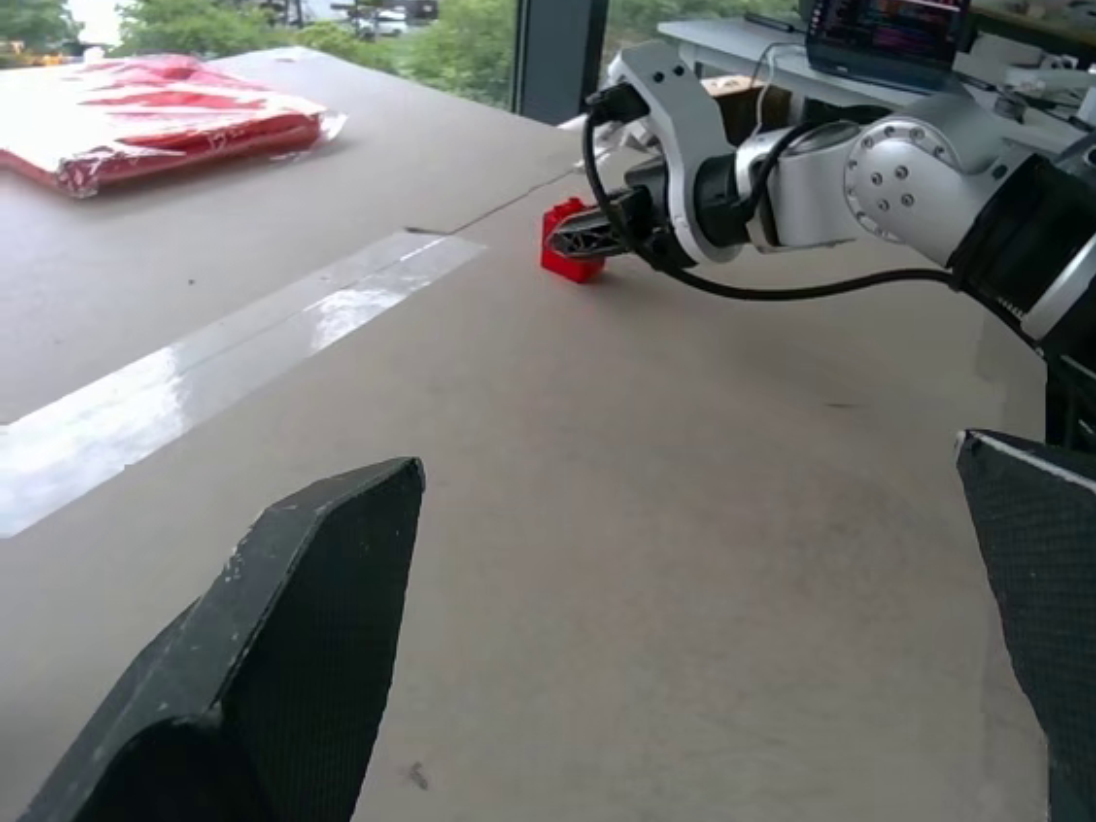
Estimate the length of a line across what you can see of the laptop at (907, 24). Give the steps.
Physical span ≈ 24.4 cm
Endpoints: (813, 14), (964, 31)
Span in pixels = sqrt((964 - 813)^2 + (31 - 14)^2) = 152 px
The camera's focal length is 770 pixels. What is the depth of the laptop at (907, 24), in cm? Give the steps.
Depth = focal length * physical span / span in pixels = 770 * 24.4 / 152 = 123.6 cm
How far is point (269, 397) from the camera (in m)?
0.348
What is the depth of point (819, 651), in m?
0.275
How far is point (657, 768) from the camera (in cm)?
23.1
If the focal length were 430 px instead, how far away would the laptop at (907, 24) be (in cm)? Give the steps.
Depth = focal length * physical span / span in pixels = 430 * 24.4 / 152 = 69.0 cm
